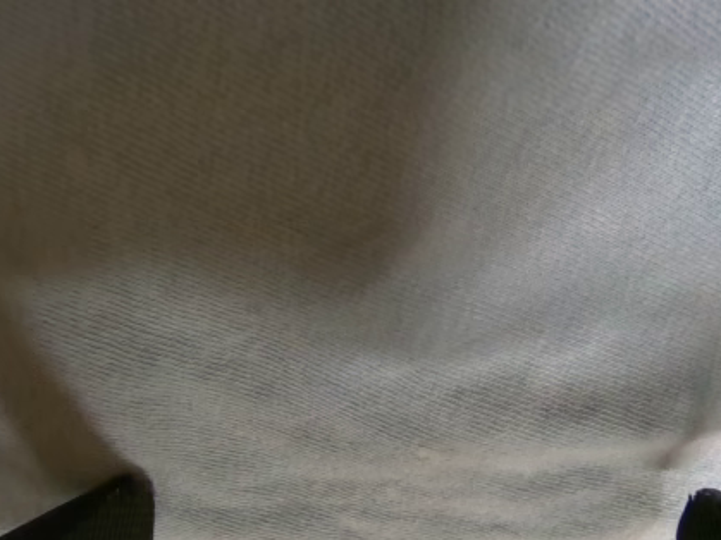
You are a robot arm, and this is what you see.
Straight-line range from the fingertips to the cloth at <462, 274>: 0.04 meters.
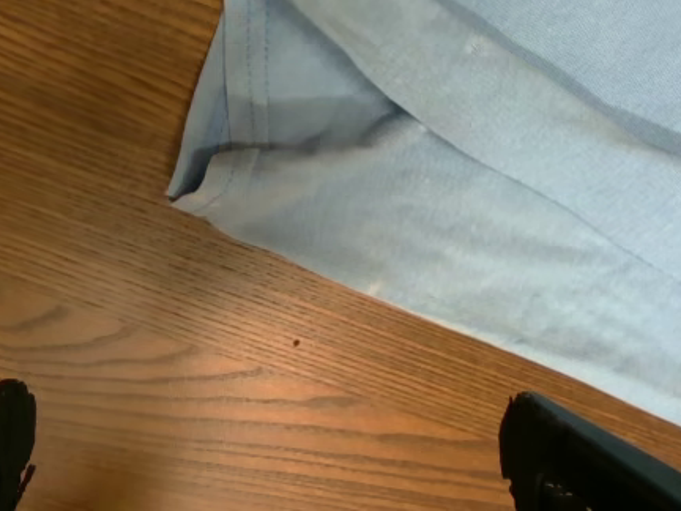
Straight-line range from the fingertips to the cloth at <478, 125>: 0.14 meters.
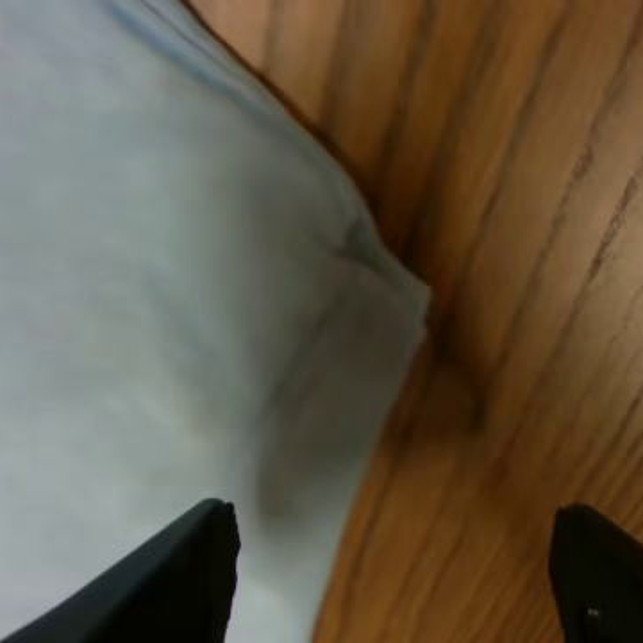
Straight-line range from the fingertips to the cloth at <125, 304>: 0.06 meters.
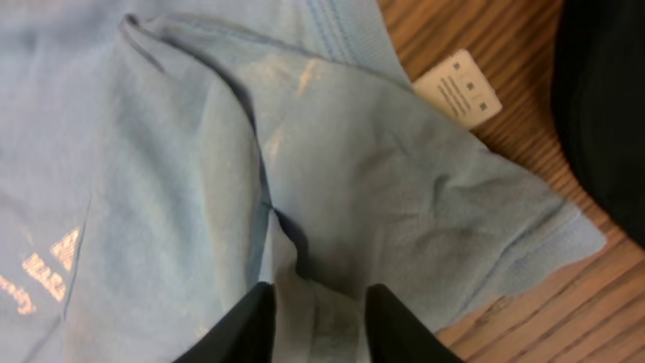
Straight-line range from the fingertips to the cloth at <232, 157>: 0.06 meters.
